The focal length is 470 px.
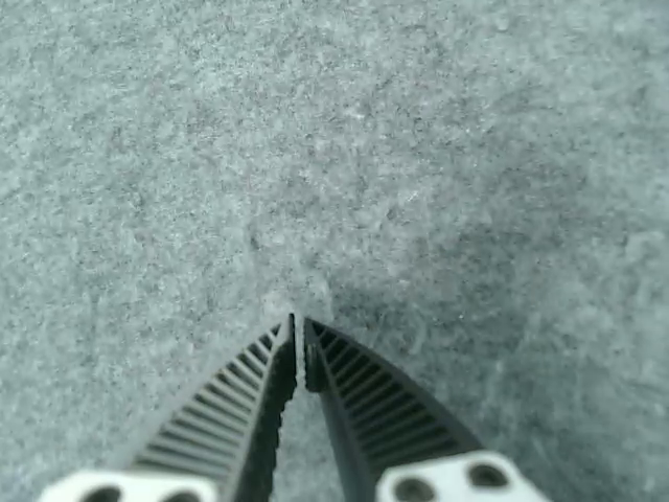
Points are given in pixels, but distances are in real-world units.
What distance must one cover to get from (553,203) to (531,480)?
87 millimetres

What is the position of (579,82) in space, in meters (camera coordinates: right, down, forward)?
(0.090, -0.062, 0.173)

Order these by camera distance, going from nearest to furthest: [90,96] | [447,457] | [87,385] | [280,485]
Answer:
[447,457]
[280,485]
[87,385]
[90,96]

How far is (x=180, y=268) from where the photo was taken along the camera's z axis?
0.17m

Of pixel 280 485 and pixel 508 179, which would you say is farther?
pixel 508 179

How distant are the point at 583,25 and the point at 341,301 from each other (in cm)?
14.0

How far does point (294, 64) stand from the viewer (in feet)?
0.64

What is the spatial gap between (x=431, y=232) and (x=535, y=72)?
7.4 centimetres

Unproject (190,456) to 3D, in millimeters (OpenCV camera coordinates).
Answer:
(-24, 35, 82)

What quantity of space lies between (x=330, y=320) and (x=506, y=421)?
6.2cm

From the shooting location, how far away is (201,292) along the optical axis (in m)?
0.17

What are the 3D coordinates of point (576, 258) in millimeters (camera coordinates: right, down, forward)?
(78, 2, 152)

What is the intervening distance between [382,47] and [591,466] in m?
0.16

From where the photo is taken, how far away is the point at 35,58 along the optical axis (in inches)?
8.71

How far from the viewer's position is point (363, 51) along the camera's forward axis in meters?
0.19

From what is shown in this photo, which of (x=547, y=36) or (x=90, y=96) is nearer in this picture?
(x=547, y=36)

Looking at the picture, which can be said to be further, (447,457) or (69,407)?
(69,407)

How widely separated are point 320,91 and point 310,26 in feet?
0.11

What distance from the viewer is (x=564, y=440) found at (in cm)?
13.6

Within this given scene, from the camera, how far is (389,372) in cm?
10.7

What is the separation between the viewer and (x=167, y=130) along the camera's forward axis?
195mm

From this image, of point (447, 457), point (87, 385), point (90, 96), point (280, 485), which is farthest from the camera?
point (90, 96)

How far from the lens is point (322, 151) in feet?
0.59
